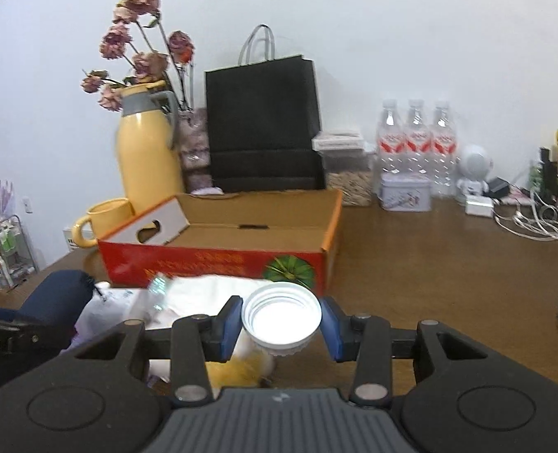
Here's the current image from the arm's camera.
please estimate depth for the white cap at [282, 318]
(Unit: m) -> 0.125 meters
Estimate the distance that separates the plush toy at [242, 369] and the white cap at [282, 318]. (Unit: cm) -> 8.9 centimeters
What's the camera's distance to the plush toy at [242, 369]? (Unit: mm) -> 188 millimeters
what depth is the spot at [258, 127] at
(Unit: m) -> 0.646 meters
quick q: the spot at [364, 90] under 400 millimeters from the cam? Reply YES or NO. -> NO
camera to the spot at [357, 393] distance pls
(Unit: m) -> 0.056 meters
